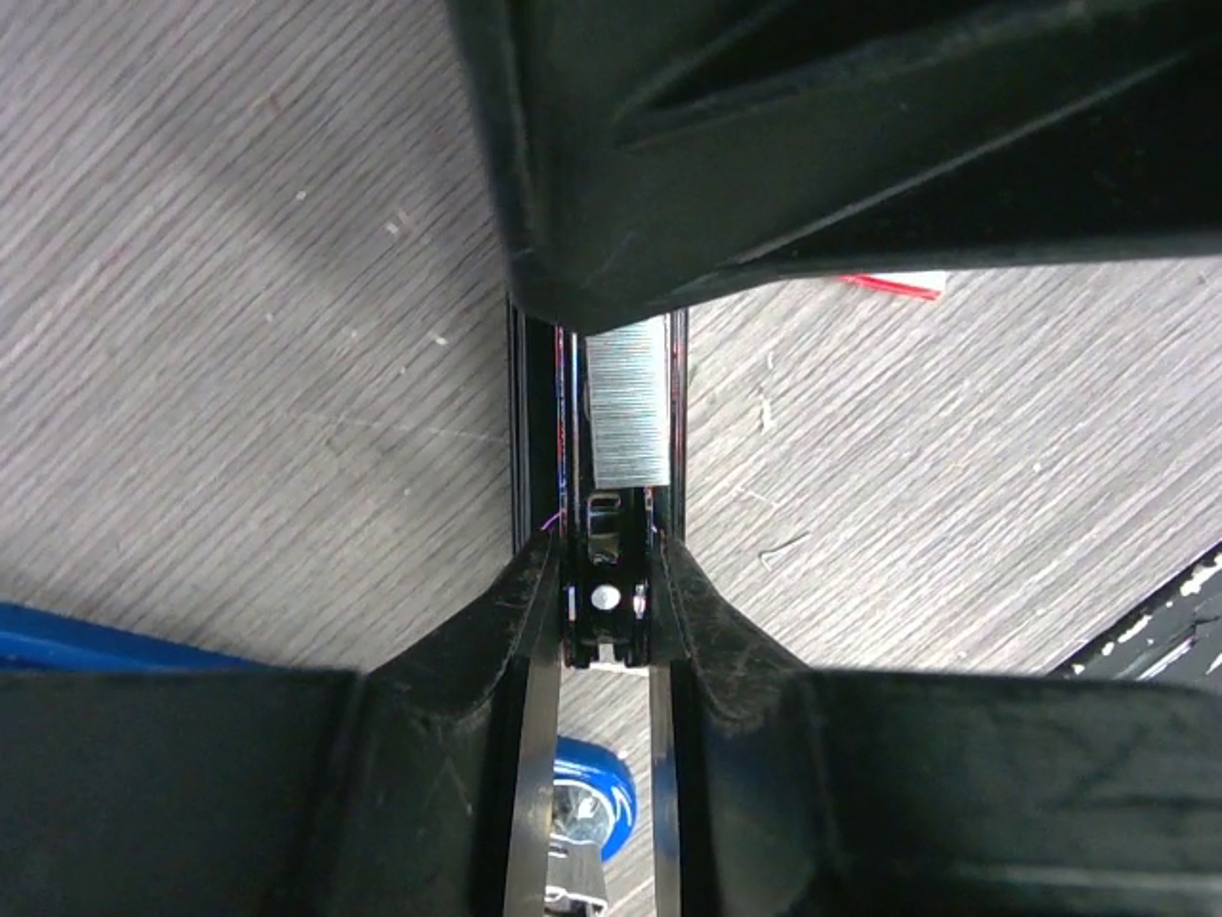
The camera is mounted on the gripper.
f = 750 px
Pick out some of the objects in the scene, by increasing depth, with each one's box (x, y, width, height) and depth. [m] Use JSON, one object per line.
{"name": "blue plastic object", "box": [0, 604, 638, 256], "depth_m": 0.146}
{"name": "black speckled strip", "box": [1052, 544, 170, 146], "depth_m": 0.206}

